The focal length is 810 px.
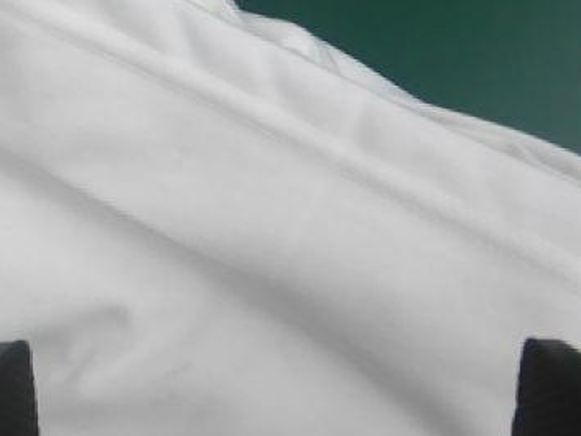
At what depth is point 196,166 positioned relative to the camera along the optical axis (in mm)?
249

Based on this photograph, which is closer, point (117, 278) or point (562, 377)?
point (562, 377)

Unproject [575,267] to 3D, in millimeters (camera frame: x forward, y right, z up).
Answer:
(229, 78, -13)

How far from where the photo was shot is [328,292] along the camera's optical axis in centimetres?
24.4

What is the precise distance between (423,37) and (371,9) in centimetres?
1.9

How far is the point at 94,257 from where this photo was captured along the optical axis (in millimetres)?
253

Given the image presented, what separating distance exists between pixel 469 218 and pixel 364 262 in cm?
3.3

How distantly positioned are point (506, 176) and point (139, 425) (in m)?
0.132

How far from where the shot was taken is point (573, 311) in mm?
228

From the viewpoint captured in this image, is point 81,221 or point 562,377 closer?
point 562,377

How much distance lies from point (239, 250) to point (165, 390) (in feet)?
0.159

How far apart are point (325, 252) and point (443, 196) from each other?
38 millimetres

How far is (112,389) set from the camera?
25.0cm

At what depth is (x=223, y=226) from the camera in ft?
0.809

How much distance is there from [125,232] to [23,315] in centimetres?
4.1

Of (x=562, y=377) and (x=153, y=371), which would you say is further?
(x=153, y=371)

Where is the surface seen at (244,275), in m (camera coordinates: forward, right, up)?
(0.248, -0.014, -0.018)

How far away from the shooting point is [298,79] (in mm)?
250

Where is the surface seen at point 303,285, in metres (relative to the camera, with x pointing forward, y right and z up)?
(0.245, 0.004, -0.020)

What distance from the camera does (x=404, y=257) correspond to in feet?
0.781

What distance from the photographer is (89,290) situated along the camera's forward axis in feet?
0.825
